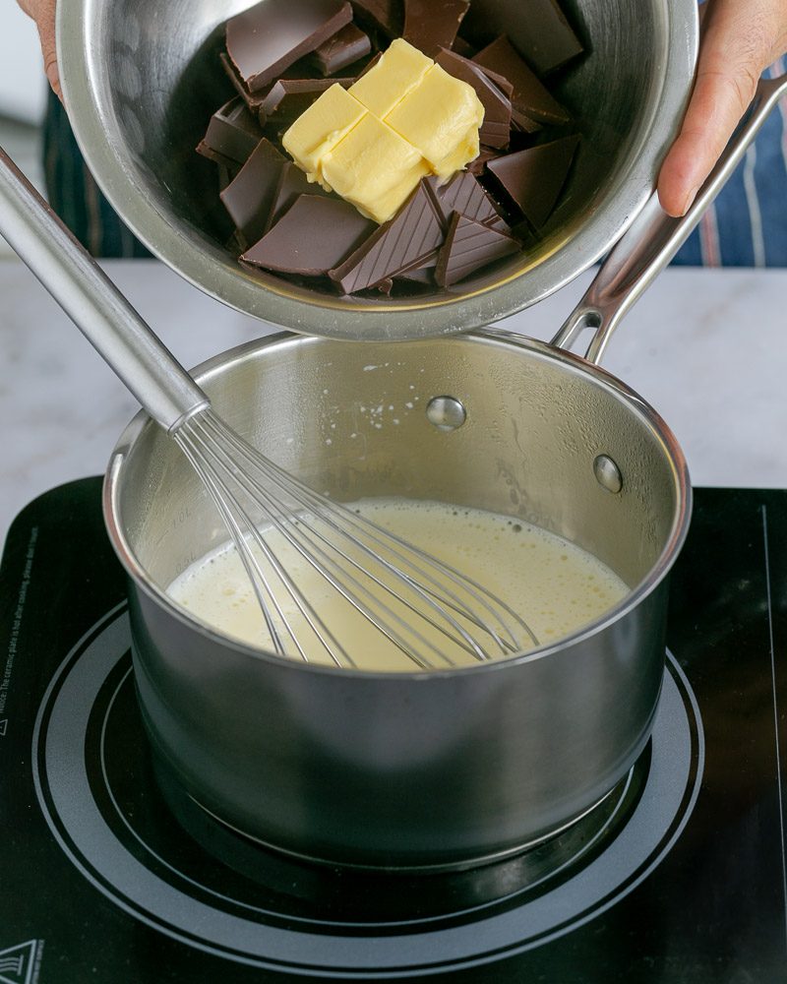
Prompt: Taking depth into account, what's the distance between the dark chocolate chunk at (311, 237) and the slab of butter at (389, 131), in m?
Response: 0.039

Prompt: How wide does the yellow butter cube at (440, 121) measure, in m?
Response: 0.029

Prompt: Roughly how far is the yellow butter cube at (440, 121) from the pale yellow liquid at (452, 542) in the actual scene, in m?
Response: 0.155

Prompt: The length of the slab of butter is what, in m?
Response: 0.056

Prompt: Farther one, the pale yellow liquid or the yellow butter cube at (440, 121)?
Response: pale yellow liquid

Prompt: How big is the pale yellow liquid along its longest side, in m?
Response: 0.145

